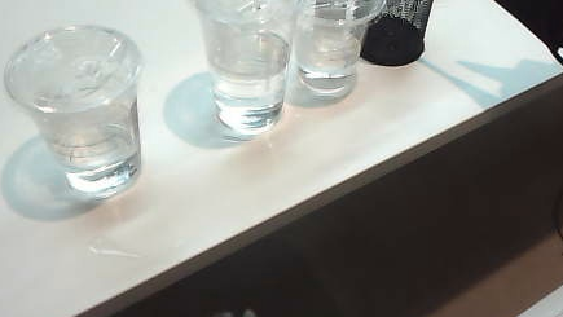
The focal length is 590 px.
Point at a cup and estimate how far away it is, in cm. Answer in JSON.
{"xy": [73, 76], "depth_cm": 43.1}
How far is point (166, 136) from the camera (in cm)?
55.4
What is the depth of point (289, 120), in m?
0.574
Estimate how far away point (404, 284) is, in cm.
124.7
